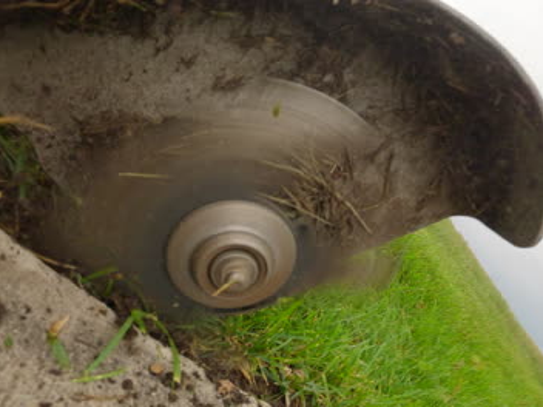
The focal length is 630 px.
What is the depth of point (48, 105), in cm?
27.4
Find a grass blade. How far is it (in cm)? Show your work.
Location: (111, 344)
Endpoints: (84, 376), (138, 312)
Size in the image = √((138 − 84)² + (376 − 312)²) = 84 px
Real size ≈ 3.8 cm
Distance = focal length × real size ÷ size in the image = 630 × 3.8 ÷ 84 = 28.5 cm
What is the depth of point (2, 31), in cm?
26.0
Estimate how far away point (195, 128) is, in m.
0.28
